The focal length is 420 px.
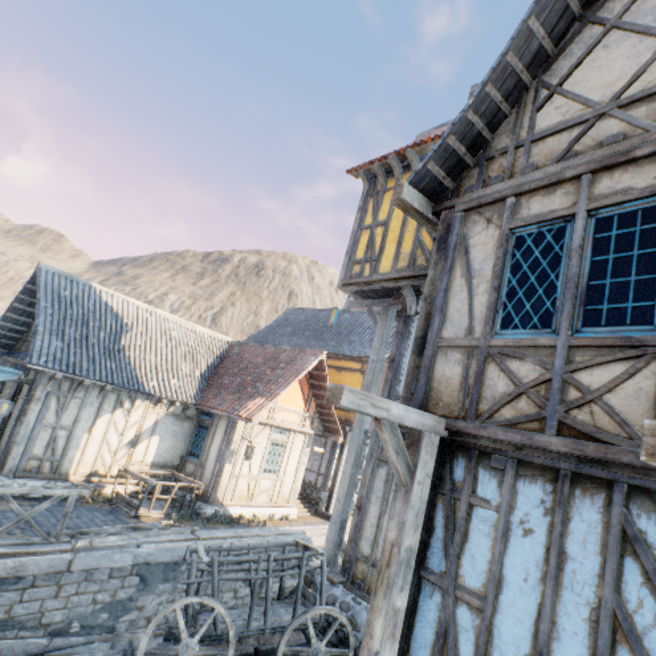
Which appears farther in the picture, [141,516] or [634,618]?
[141,516]

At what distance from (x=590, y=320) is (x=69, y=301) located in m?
14.7

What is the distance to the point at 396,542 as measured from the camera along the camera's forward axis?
425 cm

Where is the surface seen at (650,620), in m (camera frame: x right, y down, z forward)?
(2.35, 2.14, 2.91)

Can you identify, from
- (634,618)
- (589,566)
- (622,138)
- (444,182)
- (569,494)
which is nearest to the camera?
(634,618)

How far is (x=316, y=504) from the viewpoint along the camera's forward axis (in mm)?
18302

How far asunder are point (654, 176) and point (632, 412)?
7.27ft

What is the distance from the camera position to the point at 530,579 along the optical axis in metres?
3.63

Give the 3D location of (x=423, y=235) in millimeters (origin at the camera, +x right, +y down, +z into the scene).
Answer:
(1968, -1886, 8574)

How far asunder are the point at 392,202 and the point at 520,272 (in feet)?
7.10

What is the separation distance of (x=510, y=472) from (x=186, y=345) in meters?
14.9

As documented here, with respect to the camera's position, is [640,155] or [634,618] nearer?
[634,618]

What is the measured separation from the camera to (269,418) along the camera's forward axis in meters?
15.3

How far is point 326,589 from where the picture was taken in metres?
7.84

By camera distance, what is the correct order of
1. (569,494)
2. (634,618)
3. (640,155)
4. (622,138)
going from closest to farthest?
(634,618)
(569,494)
(640,155)
(622,138)

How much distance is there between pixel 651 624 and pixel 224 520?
12838 mm

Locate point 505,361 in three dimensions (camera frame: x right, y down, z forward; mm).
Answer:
(1879, 350, 4347)

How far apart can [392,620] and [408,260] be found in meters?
6.33

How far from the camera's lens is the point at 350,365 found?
63.1 feet

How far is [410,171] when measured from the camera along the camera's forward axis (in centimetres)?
959

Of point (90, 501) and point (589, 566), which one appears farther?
point (90, 501)

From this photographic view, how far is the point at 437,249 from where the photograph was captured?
18.9 feet

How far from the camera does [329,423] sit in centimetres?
1725
